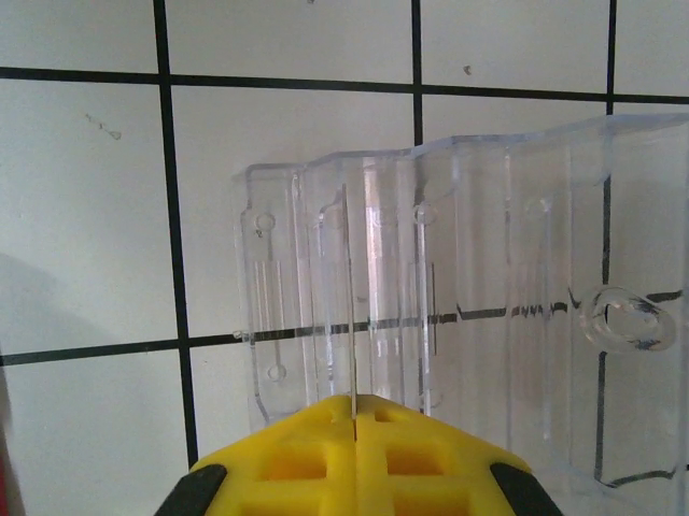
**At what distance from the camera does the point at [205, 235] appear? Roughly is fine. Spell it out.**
one hundred sixty-three millimetres

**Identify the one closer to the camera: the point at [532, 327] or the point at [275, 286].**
the point at [275, 286]

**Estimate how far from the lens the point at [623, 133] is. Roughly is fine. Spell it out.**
two hundred five millimetres

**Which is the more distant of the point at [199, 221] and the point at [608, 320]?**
the point at [608, 320]

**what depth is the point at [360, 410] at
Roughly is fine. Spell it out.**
eighty-one millimetres

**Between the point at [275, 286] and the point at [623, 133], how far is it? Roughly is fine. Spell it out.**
one hundred eighty-two millimetres

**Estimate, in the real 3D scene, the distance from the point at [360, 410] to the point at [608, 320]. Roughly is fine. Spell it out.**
one hundred eighty-five millimetres

